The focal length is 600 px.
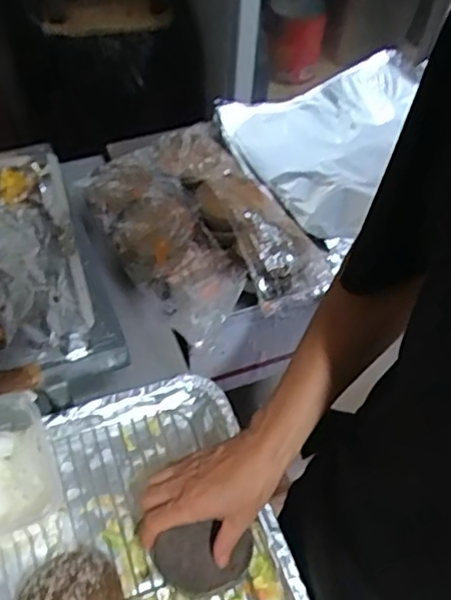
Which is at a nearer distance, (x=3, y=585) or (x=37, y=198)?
(x=3, y=585)

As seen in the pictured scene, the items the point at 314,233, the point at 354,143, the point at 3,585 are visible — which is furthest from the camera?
the point at 354,143

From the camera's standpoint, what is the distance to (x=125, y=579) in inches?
21.04

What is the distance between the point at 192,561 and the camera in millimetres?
520

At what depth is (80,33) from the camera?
1.27 metres

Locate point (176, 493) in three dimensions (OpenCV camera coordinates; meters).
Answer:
(-0.043, 0.170, 0.509)

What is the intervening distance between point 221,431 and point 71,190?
0.36 m

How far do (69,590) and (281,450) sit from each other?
21.4cm

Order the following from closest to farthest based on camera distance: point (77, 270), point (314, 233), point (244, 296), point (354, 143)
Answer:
point (77, 270)
point (244, 296)
point (314, 233)
point (354, 143)

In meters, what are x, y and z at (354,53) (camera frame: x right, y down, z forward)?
(0.312, -0.587, 1.574)

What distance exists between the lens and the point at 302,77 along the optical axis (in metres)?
1.57

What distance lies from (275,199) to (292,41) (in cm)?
88.6

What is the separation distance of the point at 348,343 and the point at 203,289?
24.9cm

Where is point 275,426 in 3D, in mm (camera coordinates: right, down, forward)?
(42, 107, 497)

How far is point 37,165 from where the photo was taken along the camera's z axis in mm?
706

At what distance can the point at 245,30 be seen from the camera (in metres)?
1.22

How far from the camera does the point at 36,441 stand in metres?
0.60

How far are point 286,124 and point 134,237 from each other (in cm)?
29.5

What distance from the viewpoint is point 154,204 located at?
2.446 feet

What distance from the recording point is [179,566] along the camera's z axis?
1.705 ft

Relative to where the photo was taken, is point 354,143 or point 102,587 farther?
point 354,143

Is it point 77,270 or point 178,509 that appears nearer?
point 178,509

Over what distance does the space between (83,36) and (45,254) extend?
30.24 inches
